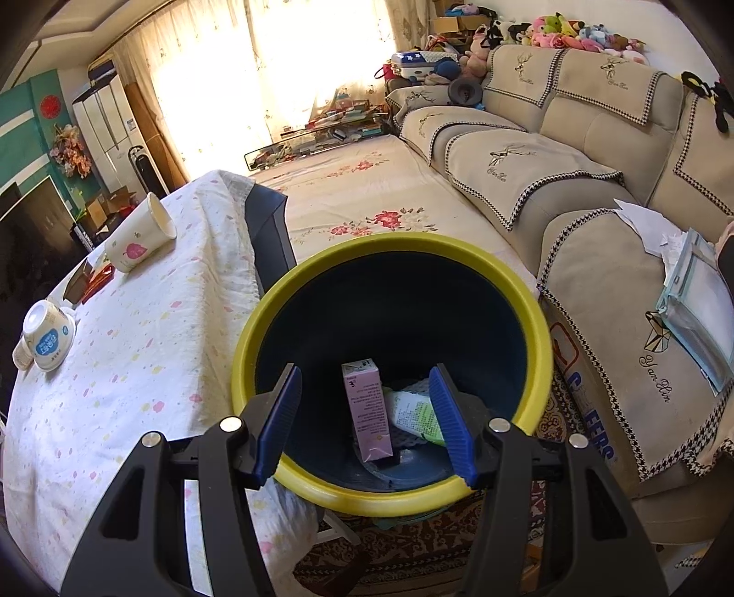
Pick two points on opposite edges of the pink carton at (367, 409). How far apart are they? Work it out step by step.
Actual size ≈ 3.9 cm
Endpoints: (351, 413), (385, 406)
Size in pixels = sqrt((385 - 351)^2 + (413 - 406)^2) = 35 px
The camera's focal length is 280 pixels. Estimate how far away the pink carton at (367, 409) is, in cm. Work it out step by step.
Distance from the camera = focal length * actual size / size in pixels = 280 * 3.9 / 35 = 31.2 cm
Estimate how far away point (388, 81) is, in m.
1.702
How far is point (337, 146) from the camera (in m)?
2.064
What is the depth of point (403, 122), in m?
1.599
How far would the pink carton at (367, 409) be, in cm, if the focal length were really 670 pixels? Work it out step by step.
Distance from the camera = focal length * actual size / size in pixels = 670 * 3.9 / 35 = 74.7 cm
